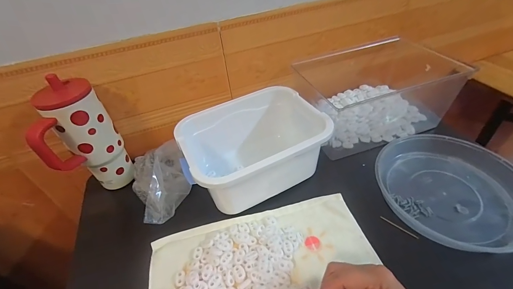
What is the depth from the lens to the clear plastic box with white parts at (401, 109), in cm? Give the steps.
Edges: (318, 110), (467, 64)
Real span across the view ≈ 36.3 cm
Apparent span = √((467 - 318)² + (110 - 64)²) = 156 px
Focal length ≈ 250 px
Depth = focal length × real span / apparent span = 250 × 36.3 / 156 = 58.2 cm
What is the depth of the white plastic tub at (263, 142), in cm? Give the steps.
Edges: (192, 176), (327, 115)
Real span across the view ≈ 28.1 cm
Apparent span = √((327 - 192)² + (176 - 115)²) = 148 px
Depth = focal length × real span / apparent span = 250 × 28.1 / 148 = 47.5 cm
